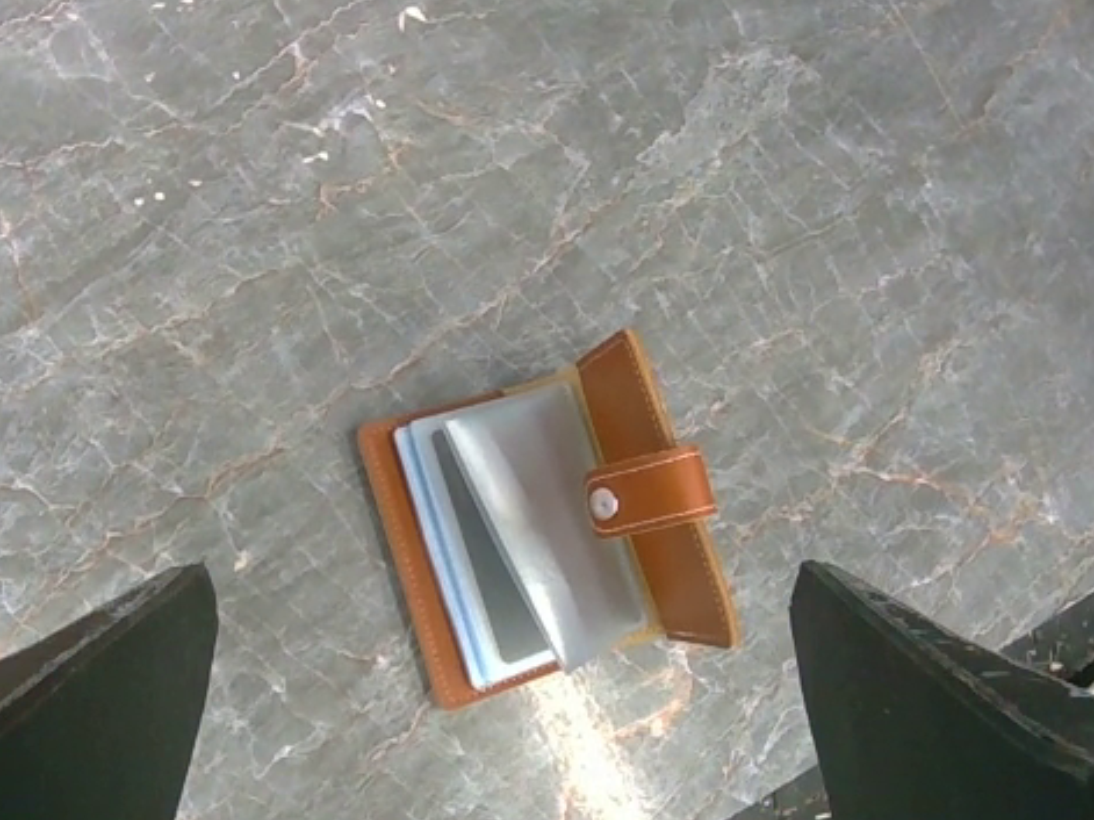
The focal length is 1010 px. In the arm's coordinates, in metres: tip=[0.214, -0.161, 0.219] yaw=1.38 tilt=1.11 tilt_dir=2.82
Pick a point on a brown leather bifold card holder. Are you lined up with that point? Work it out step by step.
Brown leather bifold card holder: at (537, 482)
Where the gripper would land if lowered straight down: (355, 640)
Error right in the picture ≈ 0.055 m
Error up in the picture ≈ 0.051 m
Picture right, in the arm's axes = (cos(yaw), sin(yaw)) = (cos(1.38), sin(1.38)) = (0.190, 0.982)
Picture up, in the arm's axes = (-sin(yaw), cos(yaw)) = (-0.982, 0.190)
Move = error right * picture right + error up * picture up = 0.055 * (0.190, 0.982) + 0.051 * (-0.982, 0.190) = (-0.040, 0.064) m
Target = tip + move = (0.214, -0.161) + (-0.040, 0.064) = (0.174, -0.097) m
Distance to move = sqrt((-0.040)^2 + 0.064^2) = 0.075 m
Lined up (within 0.02 m)? 0.075 >= 0.02, so no
